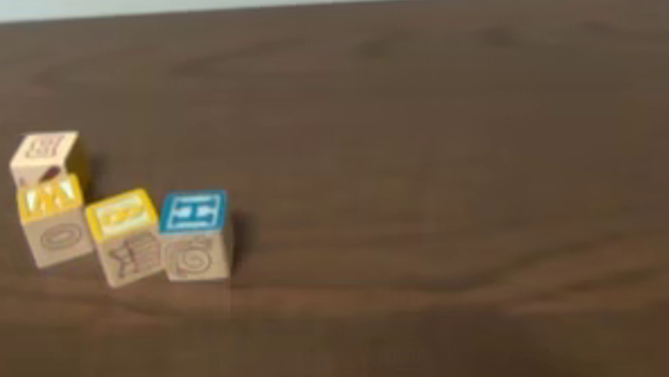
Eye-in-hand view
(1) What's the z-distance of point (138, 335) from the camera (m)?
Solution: 0.326 m
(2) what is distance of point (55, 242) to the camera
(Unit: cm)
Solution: 35.9 cm
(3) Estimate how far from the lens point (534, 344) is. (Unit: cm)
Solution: 30.7 cm
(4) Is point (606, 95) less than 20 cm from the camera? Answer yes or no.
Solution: No
